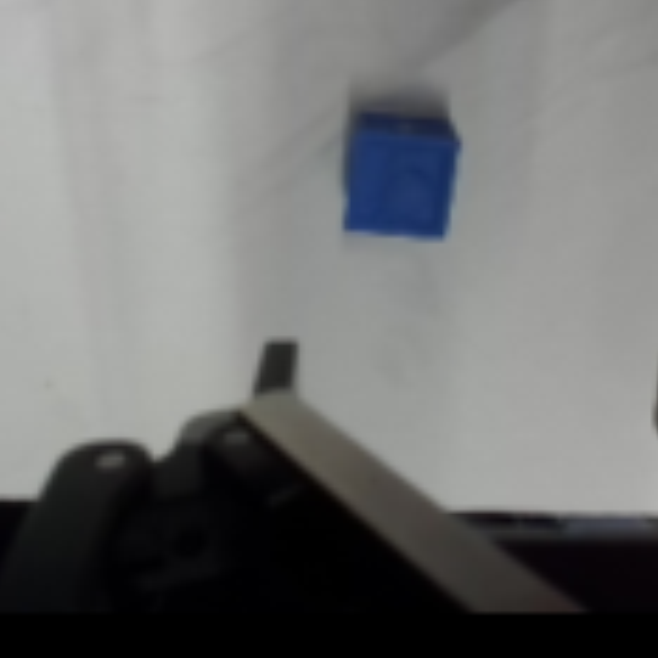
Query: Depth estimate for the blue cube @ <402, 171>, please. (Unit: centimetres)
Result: Estimated at 35.4 cm.
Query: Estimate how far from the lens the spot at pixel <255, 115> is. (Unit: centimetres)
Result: Around 39.3 cm.
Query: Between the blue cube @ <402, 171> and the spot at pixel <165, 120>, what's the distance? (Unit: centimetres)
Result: 14.8 cm
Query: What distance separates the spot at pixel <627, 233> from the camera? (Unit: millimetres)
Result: Somewhere near 411 mm.
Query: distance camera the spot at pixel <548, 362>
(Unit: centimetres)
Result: The spot at pixel <548, 362> sits about 45.5 cm away.
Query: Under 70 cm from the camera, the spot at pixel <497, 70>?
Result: yes
